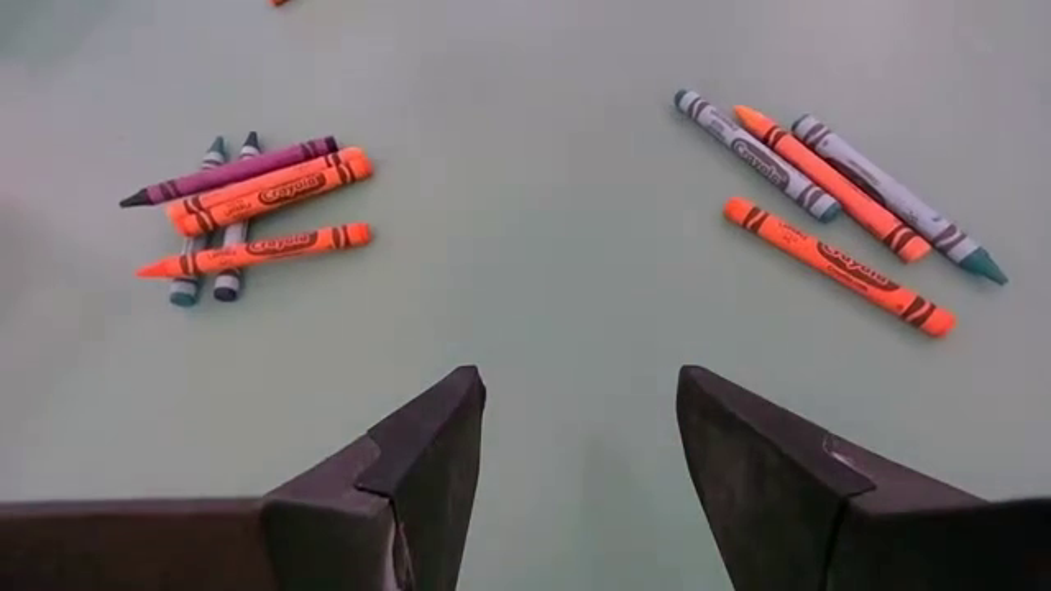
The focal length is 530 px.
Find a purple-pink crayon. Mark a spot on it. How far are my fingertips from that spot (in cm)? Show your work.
Where the fingertips would meet: pixel (580, 391), depth ≈ 11.0 cm
Purple-pink crayon: pixel (202, 181), depth ≈ 23.4 cm
Ahead = object depth - fingertip depth = 23.4 - 11.0 = 12.4 cm
Right of the fingertips ≈ -15.5 cm
Down from the fingertips ≈ -7.1 cm
Distance = sqrt(ahead^2 + right^2 + down^2) = sqrt(12.4^2 + (-15.5)^2 + (-7.1)^2) = 21.1 cm
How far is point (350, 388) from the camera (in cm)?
19.8
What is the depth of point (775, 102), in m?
0.231
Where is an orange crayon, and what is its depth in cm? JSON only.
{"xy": [913, 309], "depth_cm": 17.8}
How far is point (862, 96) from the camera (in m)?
0.226
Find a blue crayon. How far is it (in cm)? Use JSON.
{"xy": [235, 235], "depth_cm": 22.8}
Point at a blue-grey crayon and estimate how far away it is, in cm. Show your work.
Position in the image: (746, 146)
Edge pixels: (677, 92), (834, 216)
Size in pixels = sqrt((834 - 677)^2 + (216 - 92)^2) = 200 px
True size ≈ 8.4 cm
Distance from the camera = focal length * true size / size in pixels = 530 * 8.4 / 200 = 22.3 cm
